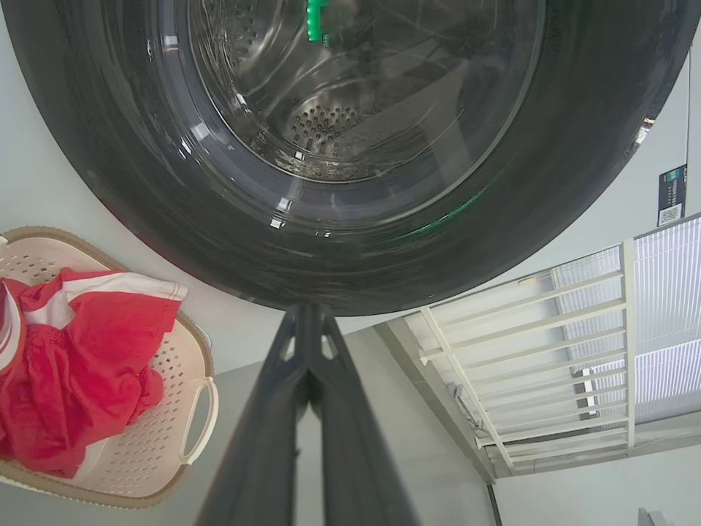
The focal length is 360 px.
[request] camera to pixel (106, 334) distance pls
[reply] ~382 mm.
[request] camera to pixel (60, 154) distance pls
[reply] ~327 mm.
[request] What is the depth value of pixel (431, 70)?
[reply] ~323 mm.
[request] For the log: distance between pixel (323, 101) and pixel (431, 70)?
[reply] ~104 mm.
[request] Say the depth of pixel (323, 101).
[reply] ~352 mm.
[request] If I'm looking through this camera, how far away is pixel (290, 134)?
[reply] ~371 mm.
[request] how far is pixel (386, 106) from pixel (106, 334) in real life
[reply] ~399 mm.
